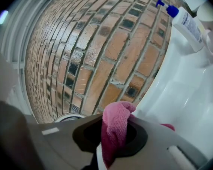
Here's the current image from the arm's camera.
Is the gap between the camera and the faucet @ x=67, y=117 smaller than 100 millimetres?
nope
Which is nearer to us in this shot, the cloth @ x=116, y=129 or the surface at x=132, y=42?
Of the two, the cloth @ x=116, y=129 and the surface at x=132, y=42, the one nearest the camera is the cloth @ x=116, y=129.
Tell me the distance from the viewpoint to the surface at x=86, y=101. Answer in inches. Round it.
From the lens, the surface at x=86, y=101 is about 9 inches away.
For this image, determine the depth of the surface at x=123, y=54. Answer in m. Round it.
Seen from the camera, the surface at x=123, y=54 lies at a depth of 0.16 metres.
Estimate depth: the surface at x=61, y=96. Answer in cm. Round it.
Along the camera's viewing axis, the surface at x=61, y=96 is 27 centimetres out.
